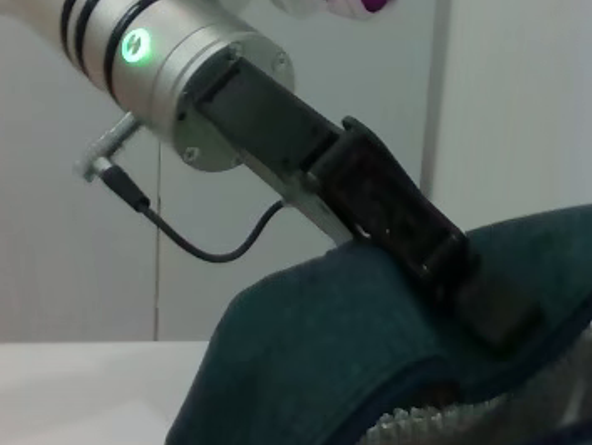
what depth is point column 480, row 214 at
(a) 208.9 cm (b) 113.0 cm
b
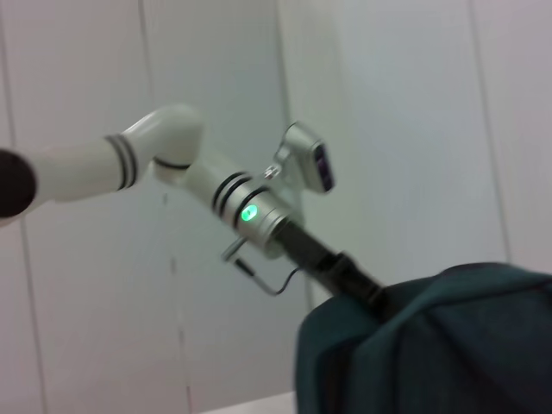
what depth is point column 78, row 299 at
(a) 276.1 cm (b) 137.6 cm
b
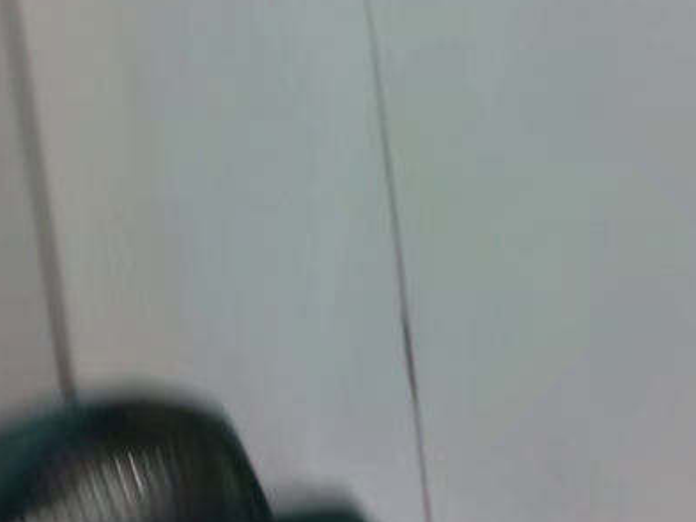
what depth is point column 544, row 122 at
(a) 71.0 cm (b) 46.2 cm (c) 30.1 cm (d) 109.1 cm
b
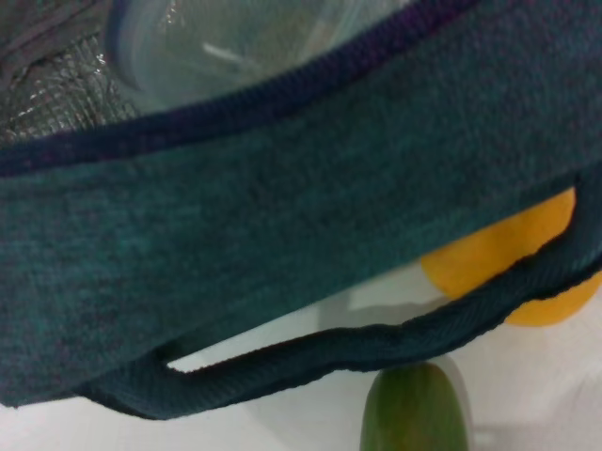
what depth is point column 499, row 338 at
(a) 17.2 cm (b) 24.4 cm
b
